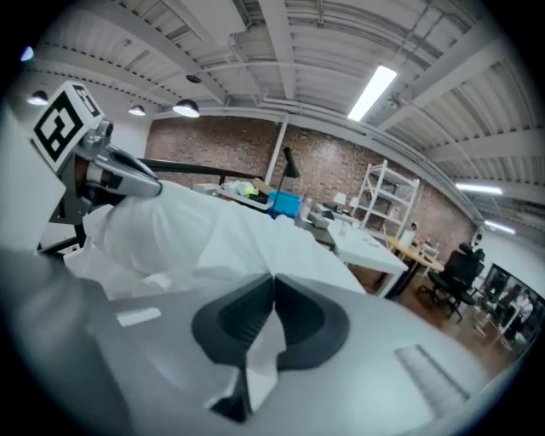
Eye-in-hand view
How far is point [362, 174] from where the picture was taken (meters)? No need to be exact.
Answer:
Around 2.5 meters
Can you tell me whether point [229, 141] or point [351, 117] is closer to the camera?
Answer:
Point [351, 117]
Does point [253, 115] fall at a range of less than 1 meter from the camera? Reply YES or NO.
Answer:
NO
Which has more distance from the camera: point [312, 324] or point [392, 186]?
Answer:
Point [392, 186]
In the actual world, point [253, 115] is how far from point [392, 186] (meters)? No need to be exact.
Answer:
Around 3.8 meters
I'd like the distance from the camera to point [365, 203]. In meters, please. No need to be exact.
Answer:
Around 2.6 meters
